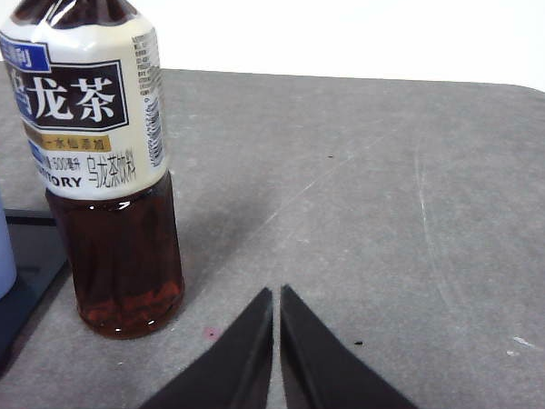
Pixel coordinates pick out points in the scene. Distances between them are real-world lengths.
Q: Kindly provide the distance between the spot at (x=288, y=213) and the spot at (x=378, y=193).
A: ~9.6cm
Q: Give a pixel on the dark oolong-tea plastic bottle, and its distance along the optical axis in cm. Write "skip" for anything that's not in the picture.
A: (x=104, y=167), 18.2cm
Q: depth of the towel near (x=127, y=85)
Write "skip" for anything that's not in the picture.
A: skip
